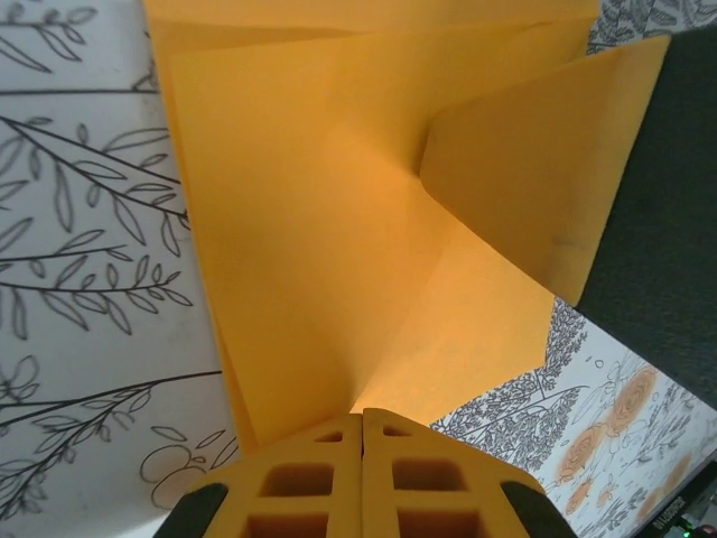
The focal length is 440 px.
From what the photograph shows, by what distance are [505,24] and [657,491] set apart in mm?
359

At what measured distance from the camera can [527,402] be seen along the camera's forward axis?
0.497 feet

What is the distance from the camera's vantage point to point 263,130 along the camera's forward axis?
6.9cm

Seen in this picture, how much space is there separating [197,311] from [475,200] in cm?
5.0

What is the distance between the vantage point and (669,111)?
0.053m

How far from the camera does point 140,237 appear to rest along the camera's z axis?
0.065 metres

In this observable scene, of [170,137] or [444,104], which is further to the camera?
[444,104]

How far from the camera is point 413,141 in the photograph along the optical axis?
0.279 ft

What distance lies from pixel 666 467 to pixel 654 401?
0.109 m

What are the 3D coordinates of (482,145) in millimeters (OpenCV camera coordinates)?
(21, -20, 72)

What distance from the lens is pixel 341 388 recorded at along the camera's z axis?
3.84 inches

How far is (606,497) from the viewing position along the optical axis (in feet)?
0.808

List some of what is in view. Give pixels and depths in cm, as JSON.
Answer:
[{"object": "paper", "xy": [314, 224], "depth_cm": 7.9}]

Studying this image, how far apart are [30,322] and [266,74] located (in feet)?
0.160

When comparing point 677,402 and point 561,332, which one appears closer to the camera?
point 561,332

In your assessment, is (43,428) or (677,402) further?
(677,402)

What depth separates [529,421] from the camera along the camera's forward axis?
0.158 m

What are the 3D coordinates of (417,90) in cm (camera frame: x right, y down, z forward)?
(1.2, -3.3, 8.2)
